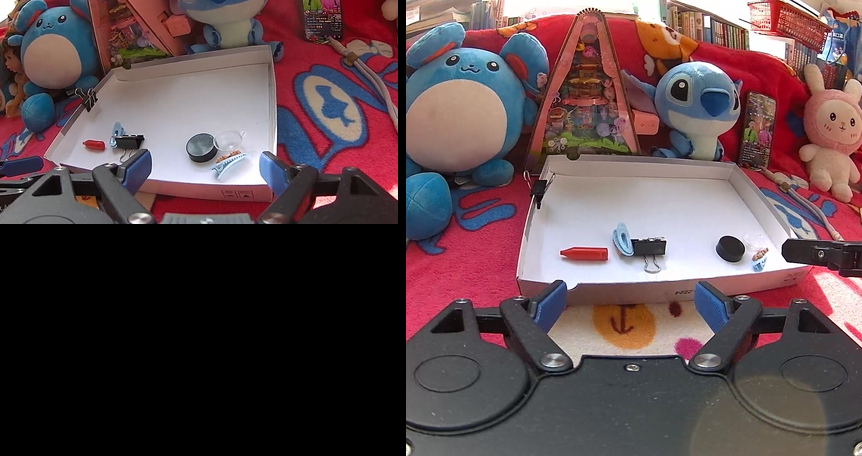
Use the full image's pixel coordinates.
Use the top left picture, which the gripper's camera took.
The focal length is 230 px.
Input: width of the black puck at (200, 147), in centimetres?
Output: It measures about 3.0 cm.
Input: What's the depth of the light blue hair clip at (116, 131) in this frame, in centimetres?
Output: Around 29.1 cm.
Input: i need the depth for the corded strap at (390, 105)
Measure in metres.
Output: The camera is 0.201 m from the corded strap at (390, 105).
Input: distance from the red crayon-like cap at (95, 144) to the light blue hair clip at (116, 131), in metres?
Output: Just about 0.038 m.
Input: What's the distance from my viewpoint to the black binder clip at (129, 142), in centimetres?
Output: 26.9 cm from the camera.
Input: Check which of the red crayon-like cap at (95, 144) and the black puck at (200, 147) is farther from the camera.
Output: My answer is the red crayon-like cap.
